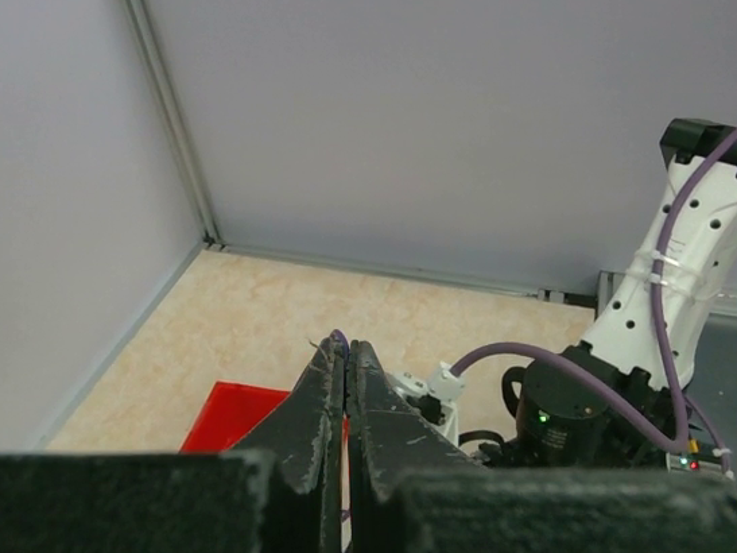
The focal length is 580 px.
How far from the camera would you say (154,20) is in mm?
893

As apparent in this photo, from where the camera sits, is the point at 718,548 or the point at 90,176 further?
the point at 90,176

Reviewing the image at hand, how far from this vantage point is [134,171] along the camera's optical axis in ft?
3.09

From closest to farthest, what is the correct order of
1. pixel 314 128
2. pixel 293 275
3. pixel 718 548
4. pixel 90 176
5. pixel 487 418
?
pixel 718 548
pixel 487 418
pixel 90 176
pixel 314 128
pixel 293 275

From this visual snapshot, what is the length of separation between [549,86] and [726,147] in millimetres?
368

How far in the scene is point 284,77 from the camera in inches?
35.10

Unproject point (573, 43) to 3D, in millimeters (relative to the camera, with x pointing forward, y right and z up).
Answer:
(738, 256, 292)

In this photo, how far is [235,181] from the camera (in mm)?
1060

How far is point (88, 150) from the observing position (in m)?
0.84

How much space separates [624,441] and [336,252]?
0.72m

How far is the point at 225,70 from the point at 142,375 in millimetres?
495

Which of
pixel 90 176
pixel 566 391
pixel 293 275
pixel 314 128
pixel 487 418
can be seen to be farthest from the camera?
pixel 293 275

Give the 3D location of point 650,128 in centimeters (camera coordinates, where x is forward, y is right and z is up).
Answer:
(78.0, 37.1, 19.5)

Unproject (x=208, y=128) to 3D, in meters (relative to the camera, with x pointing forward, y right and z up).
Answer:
(1.000, -0.280, 0.256)

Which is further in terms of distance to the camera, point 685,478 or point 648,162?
point 648,162

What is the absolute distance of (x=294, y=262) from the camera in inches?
41.76

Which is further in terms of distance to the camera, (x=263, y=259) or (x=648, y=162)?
(x=263, y=259)

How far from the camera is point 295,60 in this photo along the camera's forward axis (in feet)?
2.84

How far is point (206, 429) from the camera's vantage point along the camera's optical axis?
0.73 meters

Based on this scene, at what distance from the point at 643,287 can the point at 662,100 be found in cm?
40.7

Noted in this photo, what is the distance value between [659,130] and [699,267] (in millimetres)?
399

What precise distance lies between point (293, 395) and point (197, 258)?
104.2 cm

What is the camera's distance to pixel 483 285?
0.99 m
